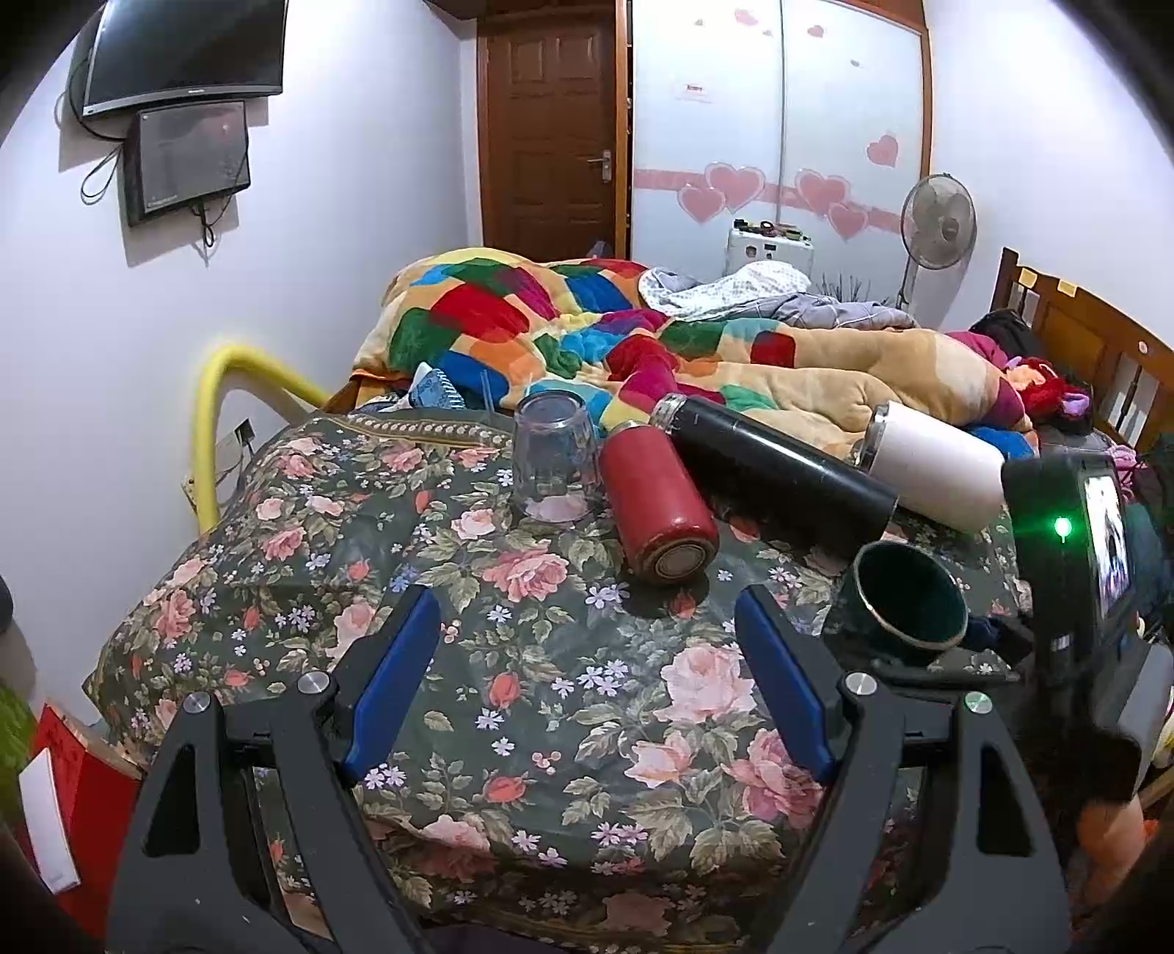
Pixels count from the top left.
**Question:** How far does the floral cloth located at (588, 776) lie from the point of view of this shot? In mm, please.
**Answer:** It's 197 millimetres away.

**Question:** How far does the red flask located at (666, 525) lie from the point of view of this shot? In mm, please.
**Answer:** It's 265 millimetres away.

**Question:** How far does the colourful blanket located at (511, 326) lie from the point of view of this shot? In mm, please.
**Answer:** It's 728 millimetres away.

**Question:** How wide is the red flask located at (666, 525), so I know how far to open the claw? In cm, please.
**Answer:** 5.6 centimetres, roughly.

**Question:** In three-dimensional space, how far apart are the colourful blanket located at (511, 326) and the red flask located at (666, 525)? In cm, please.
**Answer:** 56.9 centimetres or so.

